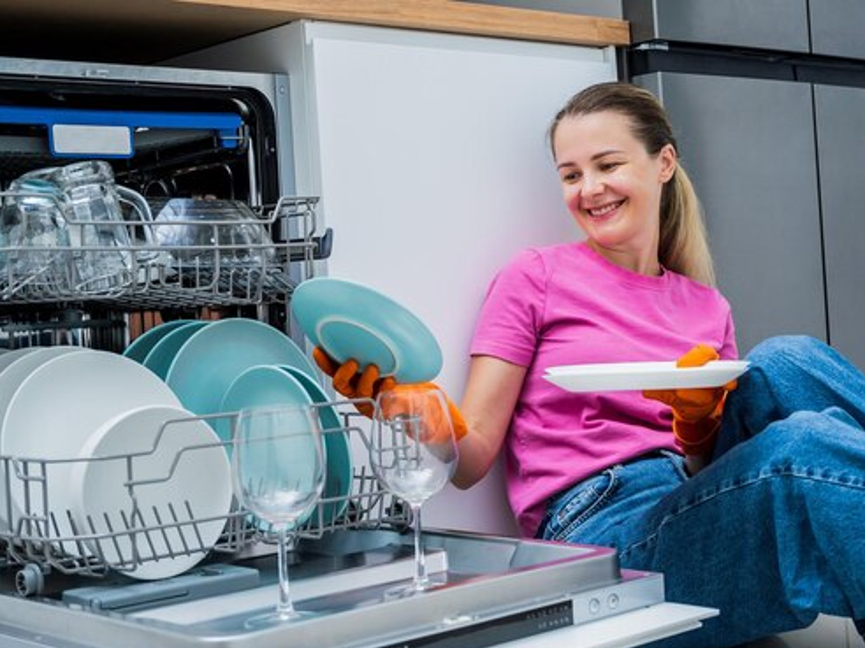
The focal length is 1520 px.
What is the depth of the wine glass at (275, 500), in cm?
136.5
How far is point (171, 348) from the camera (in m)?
1.810
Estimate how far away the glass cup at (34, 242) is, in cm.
155.2
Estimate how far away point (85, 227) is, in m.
1.595
